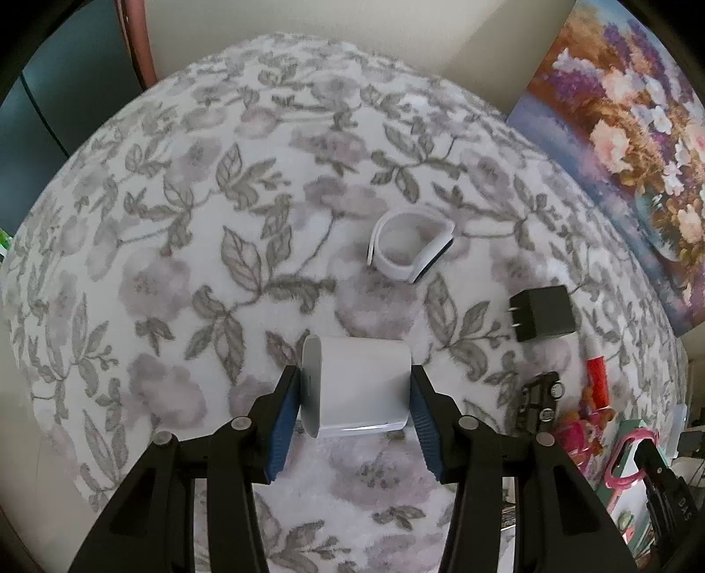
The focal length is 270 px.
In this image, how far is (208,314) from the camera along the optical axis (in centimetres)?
16.3

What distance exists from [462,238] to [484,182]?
89mm

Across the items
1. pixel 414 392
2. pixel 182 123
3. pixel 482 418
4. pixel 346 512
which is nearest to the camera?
pixel 414 392

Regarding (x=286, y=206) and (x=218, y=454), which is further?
(x=286, y=206)

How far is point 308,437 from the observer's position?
0.492ft

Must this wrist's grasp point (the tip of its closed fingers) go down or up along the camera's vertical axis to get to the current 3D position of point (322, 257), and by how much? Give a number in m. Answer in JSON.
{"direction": "up", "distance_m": 0.066}

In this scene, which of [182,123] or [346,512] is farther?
[182,123]

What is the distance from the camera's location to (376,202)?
205mm

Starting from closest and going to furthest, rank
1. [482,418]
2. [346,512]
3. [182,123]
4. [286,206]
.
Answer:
[346,512] < [482,418] < [286,206] < [182,123]

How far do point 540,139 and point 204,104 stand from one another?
46.5cm

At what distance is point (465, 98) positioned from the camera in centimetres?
29.2

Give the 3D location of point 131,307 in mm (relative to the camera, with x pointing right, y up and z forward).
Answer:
(-166, -4, 156)

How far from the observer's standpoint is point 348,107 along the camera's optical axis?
0.804ft

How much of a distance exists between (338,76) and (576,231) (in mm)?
366

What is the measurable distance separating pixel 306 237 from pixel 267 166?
0.273ft

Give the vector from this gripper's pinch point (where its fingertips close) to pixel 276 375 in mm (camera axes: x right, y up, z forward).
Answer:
(-46, -10, 28)

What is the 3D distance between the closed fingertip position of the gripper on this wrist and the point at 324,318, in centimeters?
5.2

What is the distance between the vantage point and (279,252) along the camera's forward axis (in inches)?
7.18

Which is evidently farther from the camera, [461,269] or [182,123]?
[182,123]

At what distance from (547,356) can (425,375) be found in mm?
164

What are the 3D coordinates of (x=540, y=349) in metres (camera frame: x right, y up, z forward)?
(0.161, -0.040, 0.187)

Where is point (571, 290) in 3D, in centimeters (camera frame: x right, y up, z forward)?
(22.6, 1.2, 21.0)

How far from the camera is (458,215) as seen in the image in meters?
0.213

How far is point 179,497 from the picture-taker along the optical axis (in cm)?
4.6

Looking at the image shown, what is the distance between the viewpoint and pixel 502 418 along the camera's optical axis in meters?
0.167

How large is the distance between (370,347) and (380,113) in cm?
27.0

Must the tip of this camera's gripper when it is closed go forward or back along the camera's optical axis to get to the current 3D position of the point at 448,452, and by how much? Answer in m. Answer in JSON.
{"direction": "back", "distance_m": 0.067}
